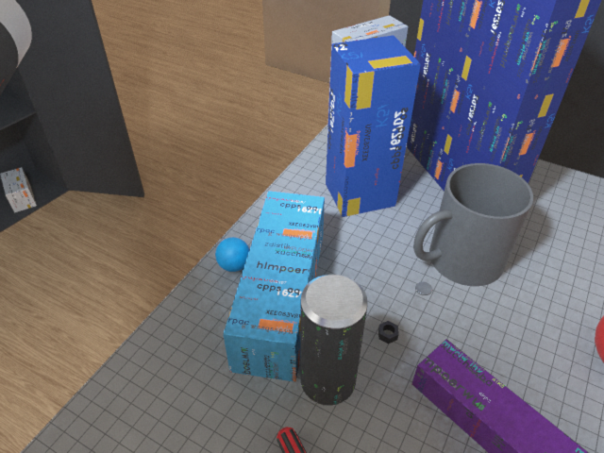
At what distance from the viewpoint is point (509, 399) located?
1.510 feet

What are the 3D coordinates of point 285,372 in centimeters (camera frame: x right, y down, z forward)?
(-1.6, 13.8, 50.1)

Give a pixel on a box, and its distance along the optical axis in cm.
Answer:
(275, 288), 50.7 cm

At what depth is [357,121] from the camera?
574 mm

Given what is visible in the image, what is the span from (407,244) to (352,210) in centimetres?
8.2

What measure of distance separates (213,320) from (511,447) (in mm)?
305

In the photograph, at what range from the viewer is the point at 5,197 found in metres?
1.81

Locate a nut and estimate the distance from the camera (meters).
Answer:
[385,336], 0.537 meters

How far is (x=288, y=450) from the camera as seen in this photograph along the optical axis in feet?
1.48

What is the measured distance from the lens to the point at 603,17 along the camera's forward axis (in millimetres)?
762

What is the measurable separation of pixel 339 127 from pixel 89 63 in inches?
44.08

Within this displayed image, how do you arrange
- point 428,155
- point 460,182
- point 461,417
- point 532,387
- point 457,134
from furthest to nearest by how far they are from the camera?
point 428,155, point 457,134, point 460,182, point 532,387, point 461,417

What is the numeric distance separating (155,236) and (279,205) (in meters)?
1.18

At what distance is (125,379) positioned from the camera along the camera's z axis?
513 mm

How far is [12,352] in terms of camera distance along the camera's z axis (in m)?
1.39

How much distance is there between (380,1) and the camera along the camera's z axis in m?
2.01

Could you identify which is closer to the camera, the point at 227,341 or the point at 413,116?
the point at 227,341

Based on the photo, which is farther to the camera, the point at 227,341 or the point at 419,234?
the point at 419,234

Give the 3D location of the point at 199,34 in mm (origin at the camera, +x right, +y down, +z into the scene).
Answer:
(-521, -978, 2696)
